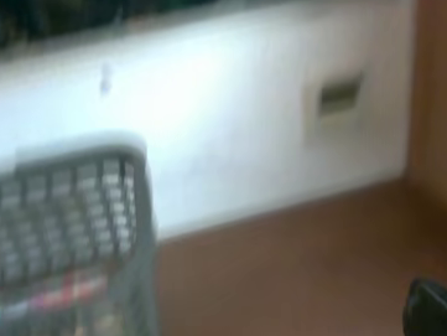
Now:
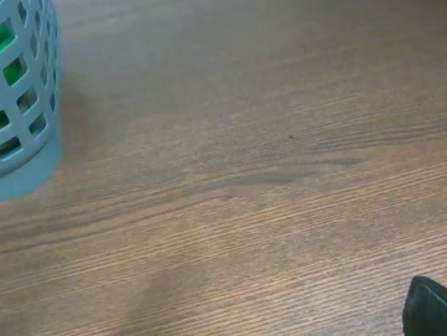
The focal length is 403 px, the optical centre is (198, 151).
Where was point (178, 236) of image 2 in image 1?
out of view
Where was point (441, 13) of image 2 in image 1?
[406, 282]
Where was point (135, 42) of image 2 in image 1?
[198, 299]
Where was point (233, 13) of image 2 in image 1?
[263, 273]
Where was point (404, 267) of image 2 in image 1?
out of view
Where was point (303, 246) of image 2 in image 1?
out of view
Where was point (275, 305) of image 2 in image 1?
out of view
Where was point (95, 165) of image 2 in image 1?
out of view
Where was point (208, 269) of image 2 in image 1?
out of view
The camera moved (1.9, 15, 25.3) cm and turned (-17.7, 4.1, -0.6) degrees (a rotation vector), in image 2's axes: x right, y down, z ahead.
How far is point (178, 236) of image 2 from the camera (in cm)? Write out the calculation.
Same point in image 1: out of view, so can't triangulate
Estimated depth: about 26.4 cm
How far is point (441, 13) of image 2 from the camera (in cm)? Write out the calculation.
Same point in image 1: (406, 282)
Lens distortion: small
With the camera's turn undone = (406, 282) rotated by (17.7, -4.1, 0.6) degrees = (361, 153)
Disparity in y = 153 - 13 = 140 px
Pixels from centre = 153 - 151 = 2 px
Depth = (focal length * move down - pixels from centre * move ahead) / disparity = (403 * 15 - 2 * 25.3) / 140 = (6045 - 50.6) / 140 = 5994.4 / 140 = 42.8 cm
